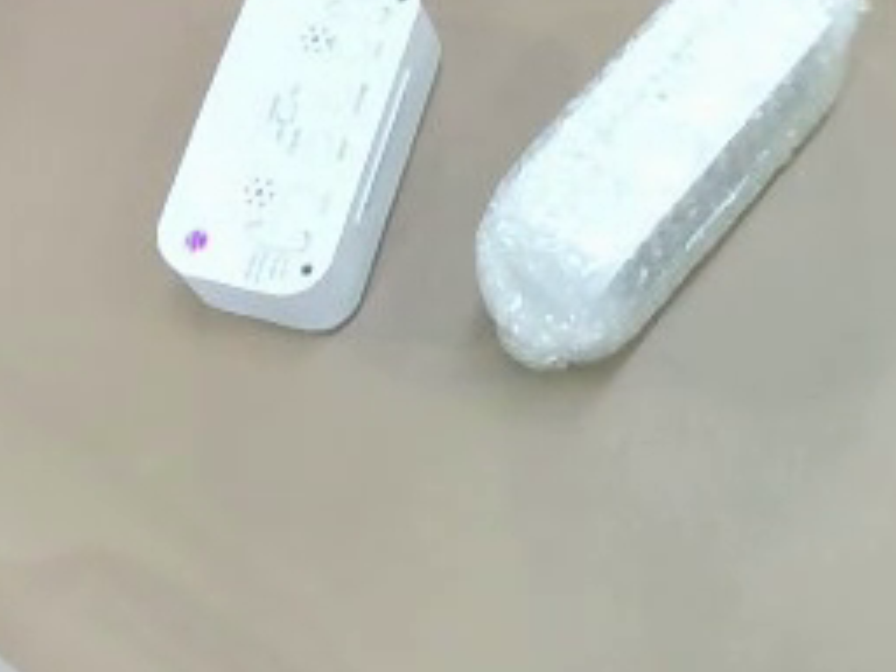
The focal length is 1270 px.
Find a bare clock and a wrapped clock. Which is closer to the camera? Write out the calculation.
Bare clock: at (302, 141), depth ≈ 44.5 cm
Wrapped clock: at (677, 141), depth ≈ 40.4 cm
Compare the depths: 40.4 < 44.5
Closer to the camera: wrapped clock
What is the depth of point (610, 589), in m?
0.448
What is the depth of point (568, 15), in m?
0.502
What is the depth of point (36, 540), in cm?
46.5
